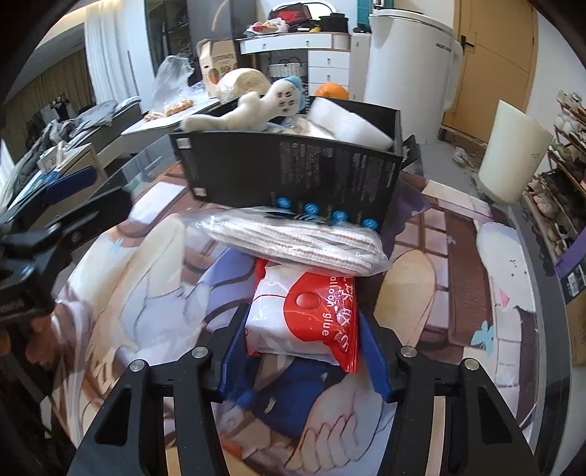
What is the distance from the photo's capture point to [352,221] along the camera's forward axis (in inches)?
6.02

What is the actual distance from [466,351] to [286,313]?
120mm

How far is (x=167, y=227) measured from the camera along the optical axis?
178mm

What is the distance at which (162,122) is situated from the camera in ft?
2.400

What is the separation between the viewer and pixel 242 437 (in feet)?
0.278

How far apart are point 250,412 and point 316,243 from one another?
0.314ft

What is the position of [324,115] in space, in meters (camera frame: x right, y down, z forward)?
(0.017, -0.114, 0.159)

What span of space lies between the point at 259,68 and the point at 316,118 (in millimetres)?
2430

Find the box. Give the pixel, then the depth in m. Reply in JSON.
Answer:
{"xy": [293, 172], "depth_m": 0.137}

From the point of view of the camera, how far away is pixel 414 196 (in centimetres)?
20.1

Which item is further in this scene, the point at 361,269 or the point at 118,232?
the point at 118,232

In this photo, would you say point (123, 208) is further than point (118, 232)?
No

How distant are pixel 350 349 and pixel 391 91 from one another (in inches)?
13.70

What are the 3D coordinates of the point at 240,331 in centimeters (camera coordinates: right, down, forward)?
(-2.8, 3.4, 9.3)

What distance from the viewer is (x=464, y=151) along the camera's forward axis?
1.007 feet

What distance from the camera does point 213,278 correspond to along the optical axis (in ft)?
0.477

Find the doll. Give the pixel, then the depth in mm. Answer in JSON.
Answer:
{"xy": [249, 106], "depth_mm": 150}

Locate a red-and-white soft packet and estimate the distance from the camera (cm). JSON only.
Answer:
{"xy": [304, 315], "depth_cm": 10.0}

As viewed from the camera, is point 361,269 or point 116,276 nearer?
point 361,269

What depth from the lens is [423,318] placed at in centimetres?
12.5
